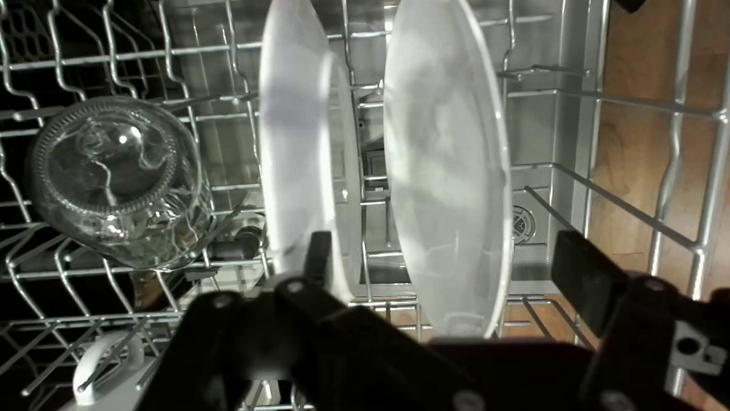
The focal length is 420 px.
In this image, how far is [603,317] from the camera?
130 millimetres

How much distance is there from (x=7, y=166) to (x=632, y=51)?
971 mm

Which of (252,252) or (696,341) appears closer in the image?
(696,341)

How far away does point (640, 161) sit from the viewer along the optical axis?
2.872 feet

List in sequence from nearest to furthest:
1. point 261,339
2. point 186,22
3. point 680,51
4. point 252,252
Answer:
1. point 261,339
2. point 680,51
3. point 252,252
4. point 186,22

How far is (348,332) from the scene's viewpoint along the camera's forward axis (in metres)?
0.089

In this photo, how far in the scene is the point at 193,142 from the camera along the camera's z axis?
22.3 centimetres

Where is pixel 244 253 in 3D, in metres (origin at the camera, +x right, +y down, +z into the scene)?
(-0.104, 0.040, 0.352)

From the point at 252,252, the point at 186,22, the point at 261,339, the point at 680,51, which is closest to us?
the point at 261,339

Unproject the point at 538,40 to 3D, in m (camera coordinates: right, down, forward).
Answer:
(0.256, -0.250, 0.630)

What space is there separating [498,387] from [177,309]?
34.7 centimetres

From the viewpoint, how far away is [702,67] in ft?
2.675

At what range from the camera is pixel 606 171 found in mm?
887

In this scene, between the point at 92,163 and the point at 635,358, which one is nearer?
the point at 635,358

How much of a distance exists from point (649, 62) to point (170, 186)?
0.927 metres

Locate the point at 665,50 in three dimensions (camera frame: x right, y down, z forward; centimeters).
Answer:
(57.4, -30.0, 80.6)

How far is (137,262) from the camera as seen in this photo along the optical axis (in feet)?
0.805

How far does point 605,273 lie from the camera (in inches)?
5.04

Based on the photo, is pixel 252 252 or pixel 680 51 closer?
pixel 680 51

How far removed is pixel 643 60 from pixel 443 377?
959mm

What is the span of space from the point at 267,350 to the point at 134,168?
0.136m

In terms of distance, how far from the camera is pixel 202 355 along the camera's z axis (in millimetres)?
88

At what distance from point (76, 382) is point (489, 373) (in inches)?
13.90
